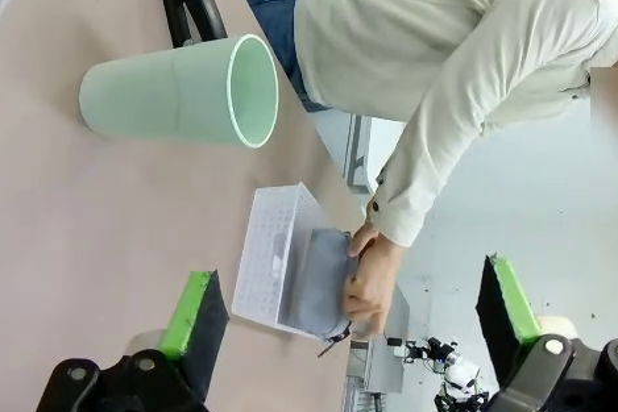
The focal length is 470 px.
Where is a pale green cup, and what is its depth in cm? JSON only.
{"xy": [211, 91], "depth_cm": 32.4}
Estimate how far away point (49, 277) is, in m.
0.340
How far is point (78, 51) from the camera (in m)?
0.376
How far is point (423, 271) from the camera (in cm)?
402.3
